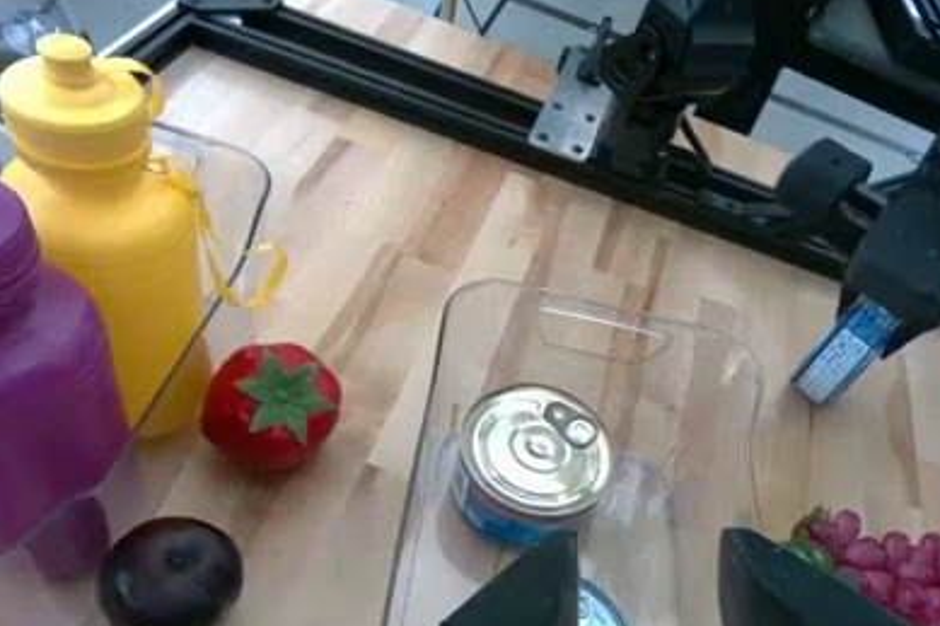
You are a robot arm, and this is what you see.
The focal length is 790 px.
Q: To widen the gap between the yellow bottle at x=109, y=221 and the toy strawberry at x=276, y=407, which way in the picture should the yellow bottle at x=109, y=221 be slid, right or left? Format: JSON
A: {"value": "left"}
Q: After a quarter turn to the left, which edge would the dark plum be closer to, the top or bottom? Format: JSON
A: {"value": "bottom"}
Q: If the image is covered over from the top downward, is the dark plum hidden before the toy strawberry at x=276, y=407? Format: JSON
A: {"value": "no"}
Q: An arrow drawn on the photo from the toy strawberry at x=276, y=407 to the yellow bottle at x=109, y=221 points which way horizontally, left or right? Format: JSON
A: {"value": "left"}
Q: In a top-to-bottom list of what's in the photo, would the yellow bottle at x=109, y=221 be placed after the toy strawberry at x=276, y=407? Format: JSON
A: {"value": "no"}
